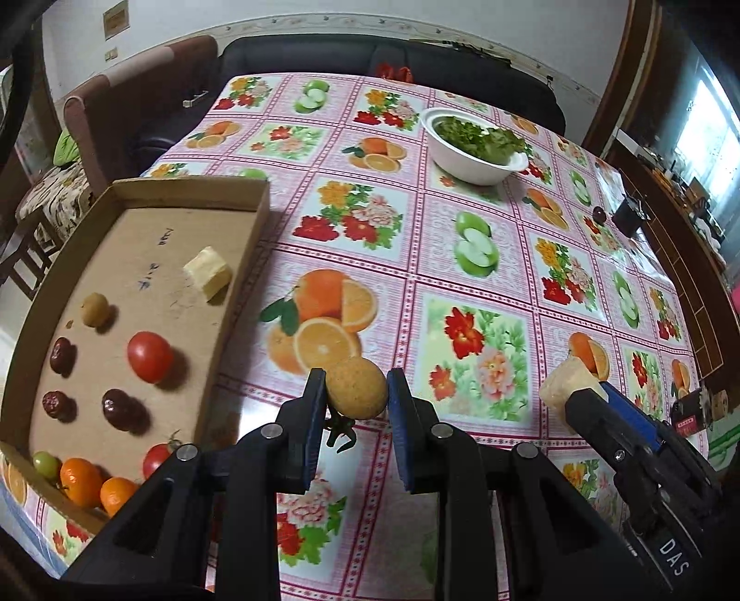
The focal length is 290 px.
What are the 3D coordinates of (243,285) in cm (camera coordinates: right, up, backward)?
(-8.8, 1.4, -21.2)

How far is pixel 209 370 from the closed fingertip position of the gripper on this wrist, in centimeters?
8.2

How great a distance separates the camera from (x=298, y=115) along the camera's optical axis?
36.1 cm

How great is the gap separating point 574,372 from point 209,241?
10.99 inches

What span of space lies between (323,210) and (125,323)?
0.681 ft

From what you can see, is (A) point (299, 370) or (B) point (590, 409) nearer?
(B) point (590, 409)

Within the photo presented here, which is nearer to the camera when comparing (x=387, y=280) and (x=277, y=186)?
(x=387, y=280)

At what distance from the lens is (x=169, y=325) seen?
17.9cm

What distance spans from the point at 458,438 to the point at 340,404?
0.050m

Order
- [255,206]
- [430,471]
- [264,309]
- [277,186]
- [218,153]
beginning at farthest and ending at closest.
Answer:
1. [218,153]
2. [277,186]
3. [255,206]
4. [264,309]
5. [430,471]

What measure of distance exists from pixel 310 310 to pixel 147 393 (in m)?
0.135

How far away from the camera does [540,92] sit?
0.909 metres

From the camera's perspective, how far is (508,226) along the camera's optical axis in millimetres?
282

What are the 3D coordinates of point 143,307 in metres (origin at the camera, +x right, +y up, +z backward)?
(-0.170, -0.003, -0.183)

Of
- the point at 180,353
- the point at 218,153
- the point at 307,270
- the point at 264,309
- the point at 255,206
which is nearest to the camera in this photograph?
the point at 180,353

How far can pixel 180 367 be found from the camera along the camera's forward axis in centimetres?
16.5

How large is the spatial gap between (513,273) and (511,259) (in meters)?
0.020

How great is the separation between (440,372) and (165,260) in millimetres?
244

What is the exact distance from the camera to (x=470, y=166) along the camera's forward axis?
27.7cm

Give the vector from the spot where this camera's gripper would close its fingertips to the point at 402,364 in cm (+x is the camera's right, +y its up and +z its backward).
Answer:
(3.2, -0.7, -6.0)

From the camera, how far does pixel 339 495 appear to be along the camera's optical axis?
140 millimetres

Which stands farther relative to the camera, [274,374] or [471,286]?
[471,286]

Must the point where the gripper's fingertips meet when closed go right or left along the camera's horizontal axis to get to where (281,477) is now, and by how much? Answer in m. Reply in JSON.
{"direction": "left", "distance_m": 0.020}

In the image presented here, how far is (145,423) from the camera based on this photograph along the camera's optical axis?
0.139 m

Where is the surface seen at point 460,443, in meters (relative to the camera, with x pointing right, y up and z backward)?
(0.030, -0.040, -0.071)

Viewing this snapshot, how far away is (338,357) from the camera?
0.189 meters

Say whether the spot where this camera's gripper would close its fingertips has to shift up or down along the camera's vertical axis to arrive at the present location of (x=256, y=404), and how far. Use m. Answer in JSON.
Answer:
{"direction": "down", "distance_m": 0.029}
